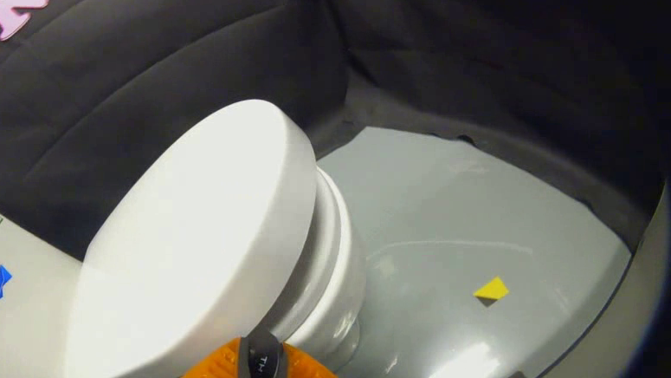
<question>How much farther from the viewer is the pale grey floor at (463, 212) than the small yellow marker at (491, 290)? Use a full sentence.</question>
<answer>The difference in camera distance, the pale grey floor at (463, 212) minus the small yellow marker at (491, 290), is 14.3 centimetres.</answer>
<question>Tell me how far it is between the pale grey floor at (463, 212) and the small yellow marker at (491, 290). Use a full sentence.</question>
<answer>As the crow flies, the pale grey floor at (463, 212) to the small yellow marker at (491, 290) is 19.4 centimetres.</answer>
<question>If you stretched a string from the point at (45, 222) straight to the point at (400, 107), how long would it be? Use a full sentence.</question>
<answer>From the point at (45, 222) to the point at (400, 107) it is 117.4 centimetres.</answer>
